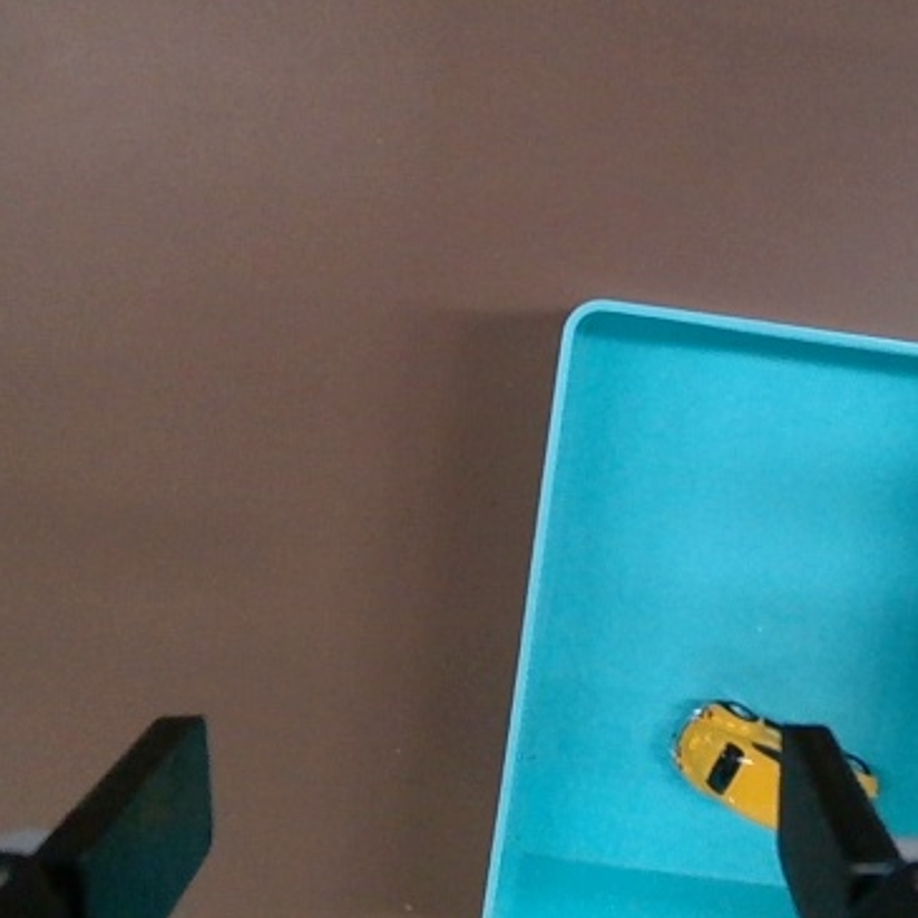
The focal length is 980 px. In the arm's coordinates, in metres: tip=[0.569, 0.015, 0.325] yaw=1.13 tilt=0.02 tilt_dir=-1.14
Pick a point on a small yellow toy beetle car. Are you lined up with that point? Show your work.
Small yellow toy beetle car: pixel (725, 750)
Going straight down, the gripper lands at: (542, 467)
Offset right in the picture ≈ 0.087 m
Offset up in the picture ≈ -0.163 m
Picture right, in the arm's axes = (cos(yaw), sin(yaw)) = (cos(1.13), sin(1.13)) = (0.427, 0.904)
Picture up, in the arm's axes = (-sin(yaw), cos(yaw)) = (-0.904, 0.427)
Move = offset right · picture right + offset up · picture up = 0.087 · (0.427, 0.904) + (-0.163) · (-0.904, 0.427) = (0.185, 0.009) m
New position = tip + move = (0.569, 0.015) + (0.185, 0.009) = (0.754, 0.024) m
Distance to move = √(0.185² + 0.009²) = 0.185 m
Lined up (within 0.02 m)? 0.185 ≥ 0.02, so no
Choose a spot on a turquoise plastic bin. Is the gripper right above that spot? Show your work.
Turquoise plastic bin: pixel (866, 536)
Going straight down, the gripper lands at: (542, 467)
Offset right in the picture ≈ 0.161 m
Offset up in the picture ≈ -0.061 m
Picture right, in the arm's axes = (cos(yaw), sin(yaw)) = (cos(1.13), sin(1.13)) = (0.427, 0.904)
Picture up, in the arm's axes = (-sin(yaw), cos(yaw)) = (-0.904, 0.427)
Move = offset right · picture right + offset up · picture up = 0.161 · (0.427, 0.904) + (-0.061) · (-0.904, 0.427) = (0.124, 0.119) m
New position = tip + move = (0.569, 0.015) + (0.124, 0.119) = (0.693, 0.134) m
Distance to move = √(0.124² + 0.119²) = 0.172 m
Lined up (within 0.02 m)? 0.172 ≥ 0.02, so no
